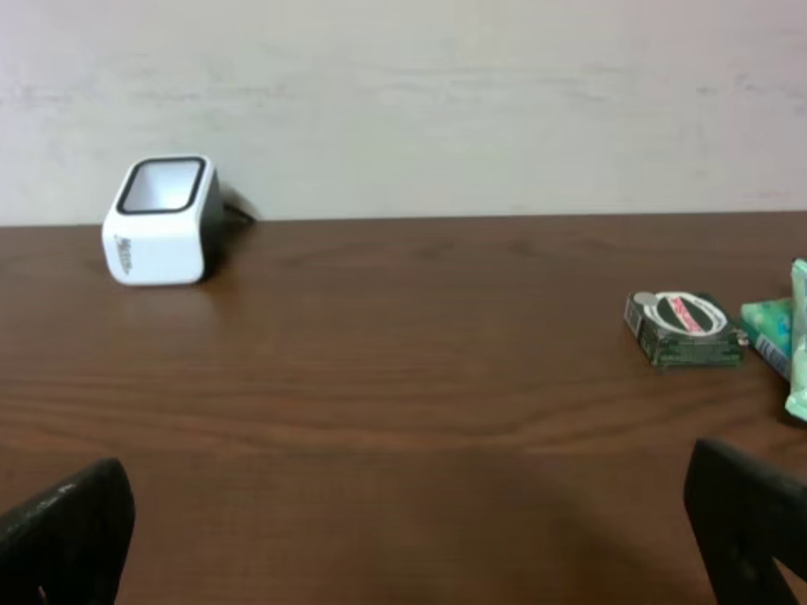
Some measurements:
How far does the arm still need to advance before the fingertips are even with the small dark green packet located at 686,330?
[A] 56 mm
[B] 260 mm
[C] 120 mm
B
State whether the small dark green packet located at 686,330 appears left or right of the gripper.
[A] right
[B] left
A
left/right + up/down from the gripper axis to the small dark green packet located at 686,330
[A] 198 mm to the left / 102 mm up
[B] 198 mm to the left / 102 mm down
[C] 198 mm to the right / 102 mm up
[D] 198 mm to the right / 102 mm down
D
